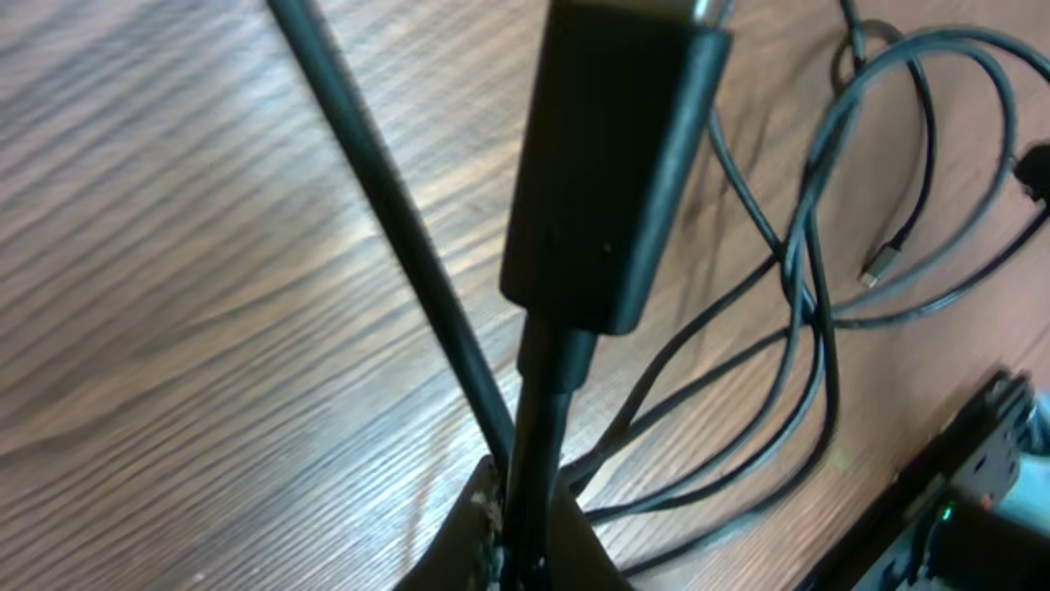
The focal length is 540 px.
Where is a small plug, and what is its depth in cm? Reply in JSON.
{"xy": [888, 255], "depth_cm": 34.5}
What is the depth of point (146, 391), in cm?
18.9
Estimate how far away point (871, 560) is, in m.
0.365
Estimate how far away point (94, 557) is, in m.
0.191
